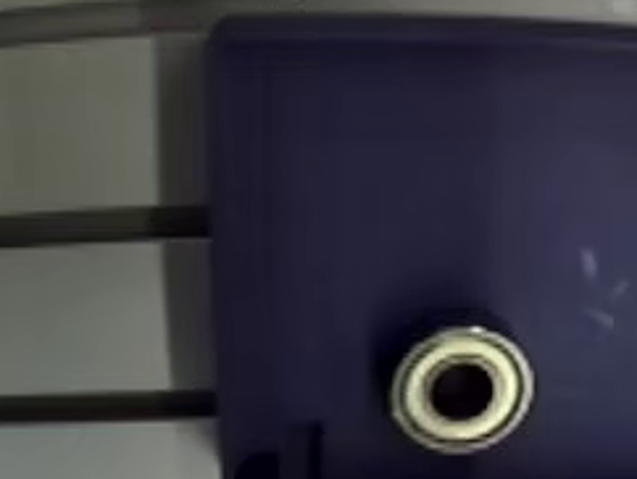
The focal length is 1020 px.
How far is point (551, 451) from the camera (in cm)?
26.2
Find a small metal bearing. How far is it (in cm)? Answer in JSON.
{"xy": [461, 382], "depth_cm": 24.9}
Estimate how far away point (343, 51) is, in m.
0.216
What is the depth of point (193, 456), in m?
0.268
